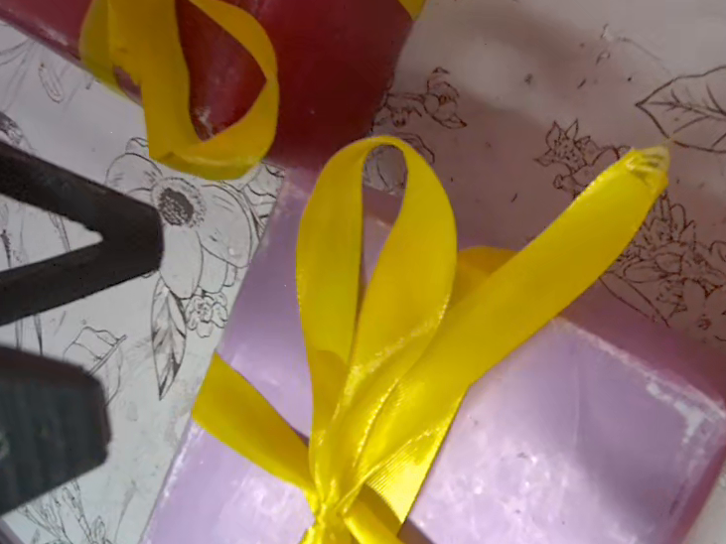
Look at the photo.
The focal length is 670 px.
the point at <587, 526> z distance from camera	136 mm.
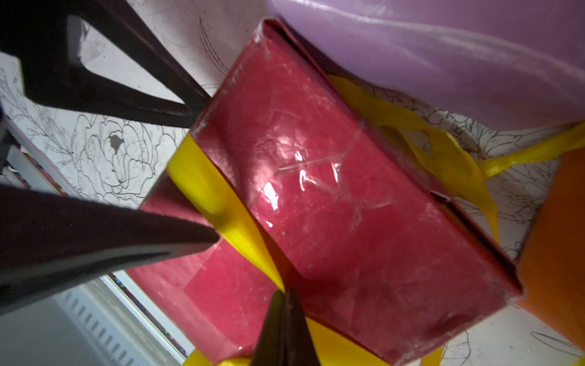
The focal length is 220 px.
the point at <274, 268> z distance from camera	95 mm.
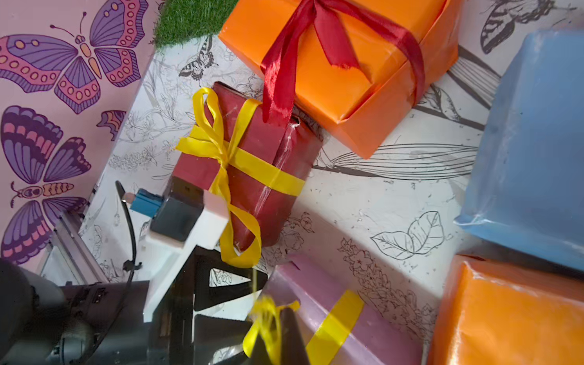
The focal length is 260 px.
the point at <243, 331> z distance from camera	199 mm.
